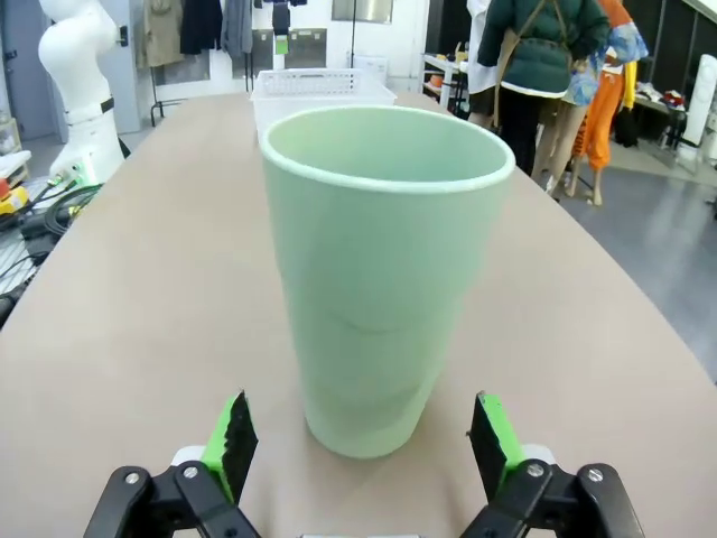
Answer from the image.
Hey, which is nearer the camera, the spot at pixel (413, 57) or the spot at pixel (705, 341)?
The spot at pixel (705, 341).
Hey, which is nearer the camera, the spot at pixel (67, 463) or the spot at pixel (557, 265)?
The spot at pixel (67, 463).
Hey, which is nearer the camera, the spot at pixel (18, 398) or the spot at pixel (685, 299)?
The spot at pixel (18, 398).
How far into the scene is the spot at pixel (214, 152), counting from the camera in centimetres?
Approx. 54.6cm.
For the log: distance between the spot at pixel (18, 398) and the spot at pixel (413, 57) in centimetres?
Approx. 430.7cm.
